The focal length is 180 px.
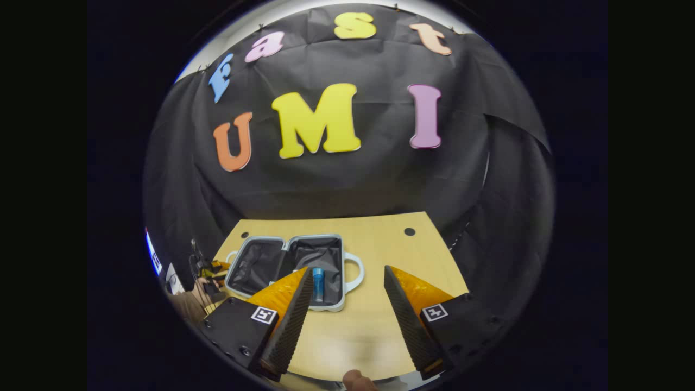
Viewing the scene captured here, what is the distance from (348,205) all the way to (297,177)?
28.4cm

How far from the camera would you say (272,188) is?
0.70 m

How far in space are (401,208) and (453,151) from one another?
0.42 meters

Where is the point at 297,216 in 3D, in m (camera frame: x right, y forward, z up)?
(-0.284, 0.766, -0.229)

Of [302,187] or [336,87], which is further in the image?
[302,187]

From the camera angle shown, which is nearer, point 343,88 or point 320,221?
point 343,88

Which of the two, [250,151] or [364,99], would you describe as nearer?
[364,99]

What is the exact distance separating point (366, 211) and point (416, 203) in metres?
0.26

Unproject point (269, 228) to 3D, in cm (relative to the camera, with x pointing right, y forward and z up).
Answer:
(-42.9, 69.6, -29.4)

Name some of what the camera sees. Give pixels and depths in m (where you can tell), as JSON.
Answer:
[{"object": "wooden table", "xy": [380, 321]}, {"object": "suitcase", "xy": [291, 266], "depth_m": 0.457}, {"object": "blue bottle", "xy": [318, 285]}, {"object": "handle", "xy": [353, 271], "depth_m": 0.460}]

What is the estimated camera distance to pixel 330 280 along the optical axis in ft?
1.37

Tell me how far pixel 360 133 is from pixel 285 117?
33.4 cm

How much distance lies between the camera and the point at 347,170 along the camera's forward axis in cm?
66.2

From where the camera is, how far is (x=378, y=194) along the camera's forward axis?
2.322ft

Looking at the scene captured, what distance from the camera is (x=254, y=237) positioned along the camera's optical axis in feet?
1.79

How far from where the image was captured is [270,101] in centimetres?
54.3

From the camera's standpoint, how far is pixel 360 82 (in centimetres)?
51.6

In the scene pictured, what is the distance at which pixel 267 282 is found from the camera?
1.184 feet
